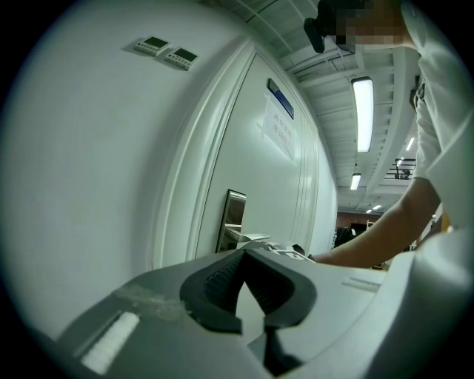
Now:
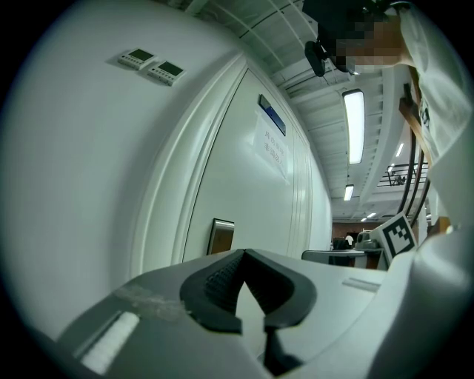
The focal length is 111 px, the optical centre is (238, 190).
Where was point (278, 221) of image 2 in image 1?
[285, 201]
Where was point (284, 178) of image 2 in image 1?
[292, 160]
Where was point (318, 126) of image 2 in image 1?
[327, 112]
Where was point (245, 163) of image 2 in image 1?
[255, 143]
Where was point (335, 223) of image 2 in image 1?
[340, 213]
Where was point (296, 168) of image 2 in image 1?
[304, 153]
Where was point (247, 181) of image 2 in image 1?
[257, 160]
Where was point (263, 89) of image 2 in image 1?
[271, 73]
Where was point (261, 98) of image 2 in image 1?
[270, 82]
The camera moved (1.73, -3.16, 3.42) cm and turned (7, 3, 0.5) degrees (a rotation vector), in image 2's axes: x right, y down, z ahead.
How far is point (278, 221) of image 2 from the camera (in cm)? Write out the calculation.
Match in image 1: (285, 201)
Lens distortion: small
Corrected for the turn = (285, 201) rotated by (-7, -3, -0.5) degrees = (279, 214)
Disparity in y = 214 - 221 = -7 px, too small to triangulate
Depth by eye: about 50.5 cm
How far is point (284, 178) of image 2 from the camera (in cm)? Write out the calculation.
Match in image 1: (292, 160)
Lens distortion: small
Corrected for the turn = (292, 160) rotated by (-7, -3, -0.5) degrees = (284, 174)
Disparity in y = 174 - 178 = -4 px, too small to triangulate
Depth by eye: about 57.6 cm
